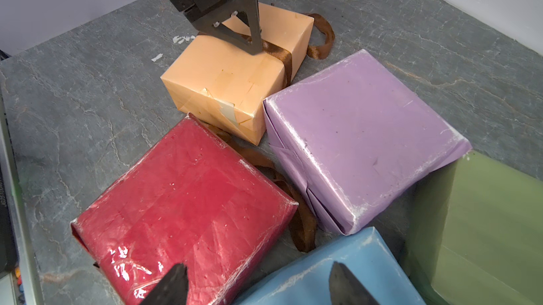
How far ahead of the fingertips, along the gripper's axis, is the red box seen at [193, 208]?
8.2 cm.
How far left/right must the TCP travel to sit in line with the lilac box seen at [358, 139]?
Looks like 8.9 cm right.
how far left or right do the fingers have to go to be in line with the brown ribbon seen at [302, 225]
Maybe 4.8 cm right.
Should the end effector go left or right so it's aligned with the red box seen at [193, 208]?
I'd say left.
How far forward of the tool tip is the brown ribbon seen at [302, 225], along the tool axis?
Roughly 11.8 cm ahead of the tips.
The gripper needs to line up with the olive green box seen at [488, 259]; what side-to-side move does that take?
That's 17.6 cm right.
